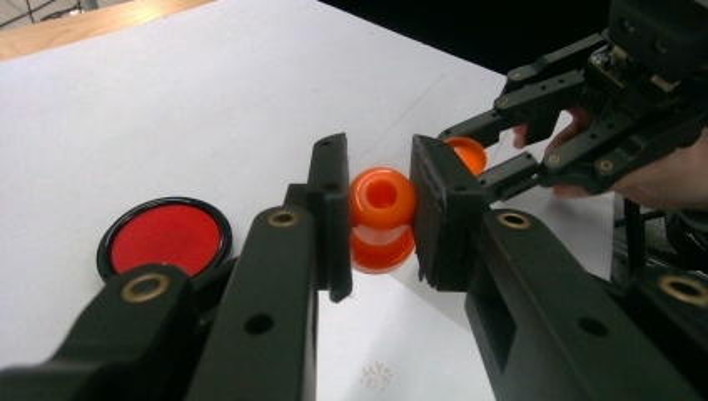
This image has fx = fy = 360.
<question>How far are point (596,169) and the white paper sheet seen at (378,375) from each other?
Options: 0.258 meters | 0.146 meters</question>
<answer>0.146 meters</answer>
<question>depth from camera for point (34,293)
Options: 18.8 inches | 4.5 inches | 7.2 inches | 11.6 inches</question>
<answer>7.2 inches</answer>
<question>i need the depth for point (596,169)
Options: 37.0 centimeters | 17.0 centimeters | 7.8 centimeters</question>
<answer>17.0 centimeters</answer>
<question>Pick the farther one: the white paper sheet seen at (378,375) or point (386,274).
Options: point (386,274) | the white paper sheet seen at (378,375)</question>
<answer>point (386,274)</answer>
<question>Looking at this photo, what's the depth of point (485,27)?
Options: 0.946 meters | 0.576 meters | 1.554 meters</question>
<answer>0.576 meters</answer>
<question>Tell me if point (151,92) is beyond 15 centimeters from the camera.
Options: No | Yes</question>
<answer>Yes</answer>
